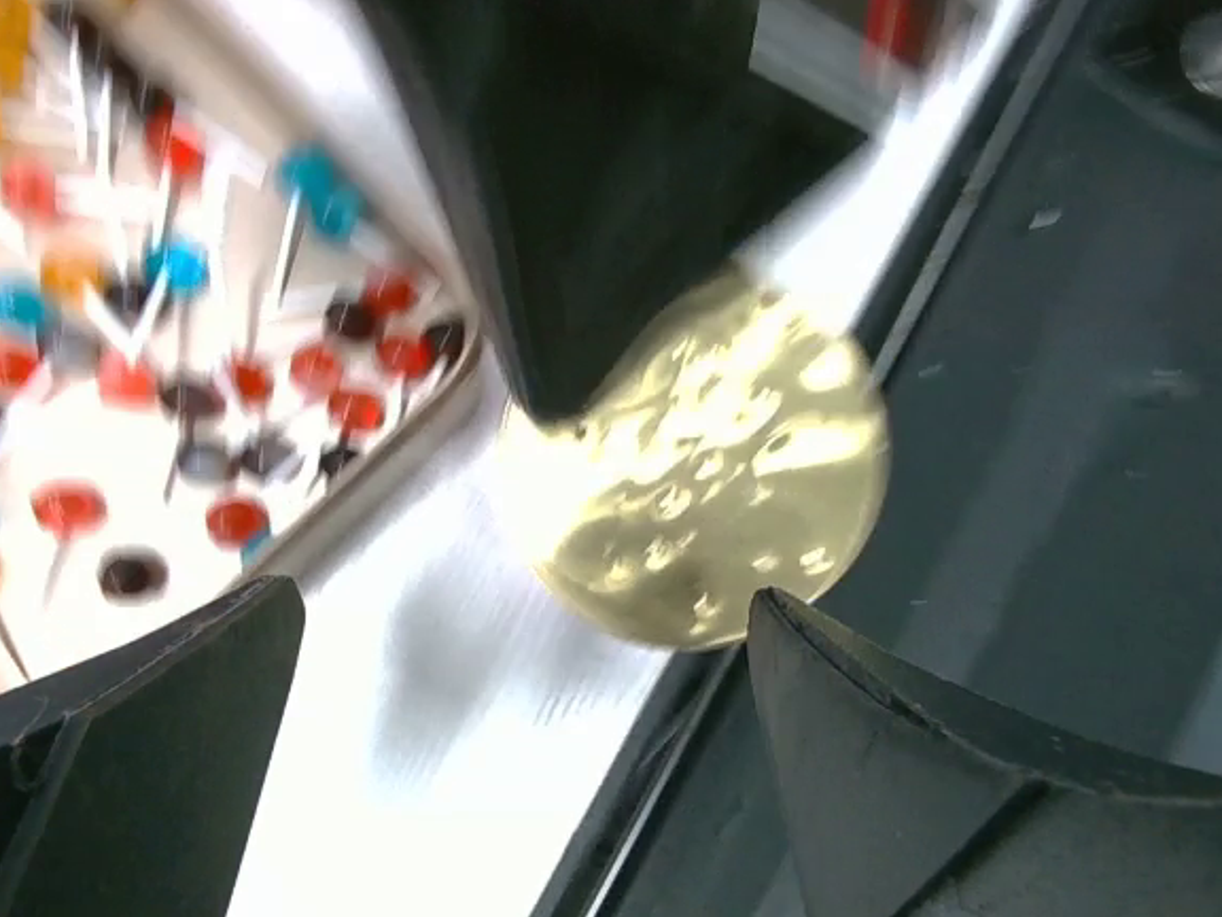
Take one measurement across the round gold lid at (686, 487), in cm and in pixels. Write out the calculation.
Actual size ≈ 8.3 cm
Edge pixels: (544, 579), (867, 371)
Apparent size = sqrt((867 - 544)^2 + (579 - 371)^2) = 384 px
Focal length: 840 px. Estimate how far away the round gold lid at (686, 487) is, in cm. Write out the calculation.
Distance from the camera = focal length * actual size / apparent size = 840 * 8.3 / 384 = 18.2 cm
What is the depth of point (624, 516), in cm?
17.6
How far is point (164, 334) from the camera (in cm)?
23.3
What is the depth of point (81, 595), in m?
0.230
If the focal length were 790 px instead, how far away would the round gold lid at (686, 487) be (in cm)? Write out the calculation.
Distance from the camera = focal length * actual size / apparent size = 790 * 8.3 / 384 = 17.1 cm
